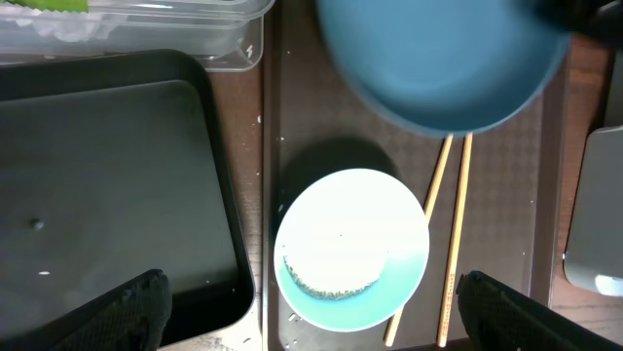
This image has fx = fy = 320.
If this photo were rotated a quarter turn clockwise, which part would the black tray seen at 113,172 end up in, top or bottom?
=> top
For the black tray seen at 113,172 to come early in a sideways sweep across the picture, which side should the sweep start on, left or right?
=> left
